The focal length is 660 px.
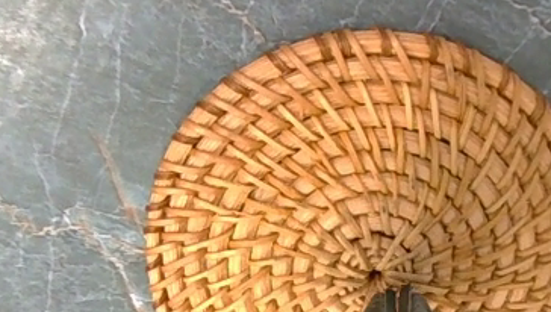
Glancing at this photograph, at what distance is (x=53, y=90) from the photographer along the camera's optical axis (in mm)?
150

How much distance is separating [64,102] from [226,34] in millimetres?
37

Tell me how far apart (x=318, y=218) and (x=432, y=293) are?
33mm

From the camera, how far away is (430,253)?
0.485 ft

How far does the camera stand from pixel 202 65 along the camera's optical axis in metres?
0.15

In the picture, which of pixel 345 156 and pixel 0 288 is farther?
pixel 0 288

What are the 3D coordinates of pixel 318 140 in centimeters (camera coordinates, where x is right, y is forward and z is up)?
(1.0, 14.4, 0.3)

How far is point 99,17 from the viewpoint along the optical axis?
14.5cm

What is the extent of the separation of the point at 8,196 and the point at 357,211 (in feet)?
0.25

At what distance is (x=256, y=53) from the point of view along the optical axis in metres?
0.14

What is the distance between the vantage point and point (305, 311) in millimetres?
155

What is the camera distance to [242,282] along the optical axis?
0.15 m

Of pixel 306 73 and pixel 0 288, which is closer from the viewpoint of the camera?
pixel 306 73

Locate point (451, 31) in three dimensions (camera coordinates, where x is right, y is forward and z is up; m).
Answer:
(0.038, 0.139, 0.027)

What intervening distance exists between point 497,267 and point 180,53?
0.09 m

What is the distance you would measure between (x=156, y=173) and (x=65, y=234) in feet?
0.09

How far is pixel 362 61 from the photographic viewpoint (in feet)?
0.45

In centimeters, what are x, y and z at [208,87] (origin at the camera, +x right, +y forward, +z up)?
(-1.3, 14.7, 1.4)

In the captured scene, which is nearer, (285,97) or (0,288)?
(285,97)

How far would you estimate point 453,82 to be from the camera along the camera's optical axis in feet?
0.45

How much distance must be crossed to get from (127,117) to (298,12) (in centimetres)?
4.3
